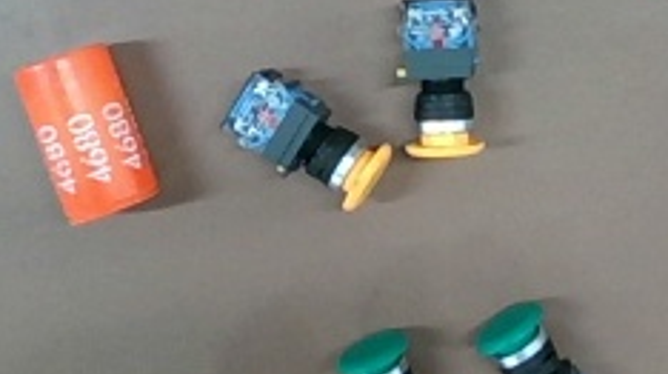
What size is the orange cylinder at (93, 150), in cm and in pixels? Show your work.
Real size ≈ 8.1 cm
Opposite edges: (59, 54), (116, 213)
Size in pixels = √((116 - 59)² + (213 - 54)²) = 169 px
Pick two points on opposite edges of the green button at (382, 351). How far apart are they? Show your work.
Real size ≈ 3.6 cm
Opposite edges: (340, 373), (406, 340)
Size in pixels = √((406 - 340)² + (373 - 340)²) = 74 px
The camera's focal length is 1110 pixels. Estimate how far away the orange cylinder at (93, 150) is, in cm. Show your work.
Distance from the camera = focal length × real size / size in pixels = 1110 × 8.1 / 169 = 53.2 cm
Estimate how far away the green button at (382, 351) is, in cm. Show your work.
Distance from the camera = focal length × real size / size in pixels = 1110 × 3.6 / 74 = 54.0 cm
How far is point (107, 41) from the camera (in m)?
0.566
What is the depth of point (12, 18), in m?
0.567
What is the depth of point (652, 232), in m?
0.562
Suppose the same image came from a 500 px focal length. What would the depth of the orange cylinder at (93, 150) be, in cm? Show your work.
Distance from the camera = focal length × real size / size in pixels = 500 × 8.1 / 169 = 24.0 cm
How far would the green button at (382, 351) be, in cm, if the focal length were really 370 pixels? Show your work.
Distance from the camera = focal length × real size / size in pixels = 370 × 3.6 / 74 = 18.0 cm
